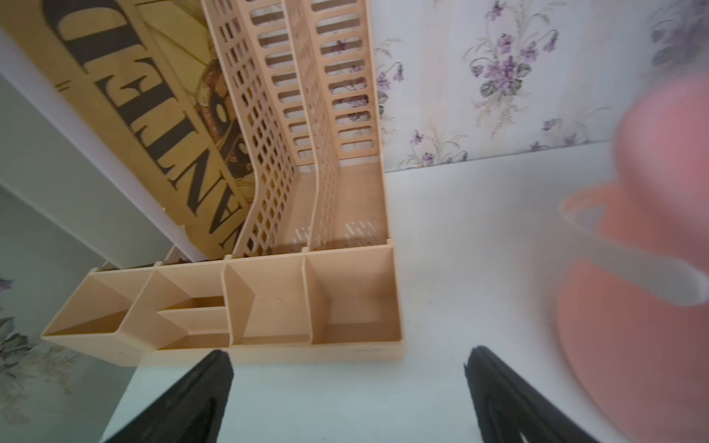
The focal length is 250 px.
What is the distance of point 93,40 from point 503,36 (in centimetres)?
44.4

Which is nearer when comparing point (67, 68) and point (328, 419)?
point (67, 68)

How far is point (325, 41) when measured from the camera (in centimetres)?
33.4

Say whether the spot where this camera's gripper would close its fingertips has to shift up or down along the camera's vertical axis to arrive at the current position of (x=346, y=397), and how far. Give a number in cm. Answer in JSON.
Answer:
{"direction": "down", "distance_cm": 10.6}

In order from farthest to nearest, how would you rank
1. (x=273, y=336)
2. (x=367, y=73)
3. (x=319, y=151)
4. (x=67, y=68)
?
1. (x=367, y=73)
2. (x=319, y=151)
3. (x=273, y=336)
4. (x=67, y=68)

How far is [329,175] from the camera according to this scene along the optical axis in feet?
1.191

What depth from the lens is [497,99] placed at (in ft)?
1.296

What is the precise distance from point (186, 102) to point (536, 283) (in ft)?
1.306

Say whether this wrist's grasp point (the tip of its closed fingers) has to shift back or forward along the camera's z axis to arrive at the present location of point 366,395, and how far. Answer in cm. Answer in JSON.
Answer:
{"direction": "forward", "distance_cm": 13.5}

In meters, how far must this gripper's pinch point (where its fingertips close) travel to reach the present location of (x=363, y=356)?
0.157

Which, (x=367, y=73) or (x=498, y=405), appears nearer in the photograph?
(x=498, y=405)

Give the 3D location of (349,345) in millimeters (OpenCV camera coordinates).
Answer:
(0, 104, 217)

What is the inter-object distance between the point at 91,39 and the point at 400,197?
350 millimetres

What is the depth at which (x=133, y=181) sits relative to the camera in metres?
0.189

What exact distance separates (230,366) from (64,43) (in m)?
0.211

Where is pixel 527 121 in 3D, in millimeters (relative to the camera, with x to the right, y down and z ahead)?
(297, -152, 414)

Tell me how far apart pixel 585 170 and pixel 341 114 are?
0.375 meters

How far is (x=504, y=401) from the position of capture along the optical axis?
0.241 ft

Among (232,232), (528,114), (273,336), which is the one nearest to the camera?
(273,336)

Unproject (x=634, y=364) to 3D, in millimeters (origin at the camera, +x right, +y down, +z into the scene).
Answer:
(170, 82, 148)

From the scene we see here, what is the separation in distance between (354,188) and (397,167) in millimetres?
103

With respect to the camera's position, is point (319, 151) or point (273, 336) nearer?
point (273, 336)

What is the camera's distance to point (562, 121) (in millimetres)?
412

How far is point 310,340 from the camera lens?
0.226 meters

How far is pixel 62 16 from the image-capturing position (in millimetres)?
153

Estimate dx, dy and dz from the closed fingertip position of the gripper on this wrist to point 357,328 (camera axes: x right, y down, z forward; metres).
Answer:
(0.008, 0.058, 0.167)

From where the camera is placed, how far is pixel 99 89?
171 millimetres
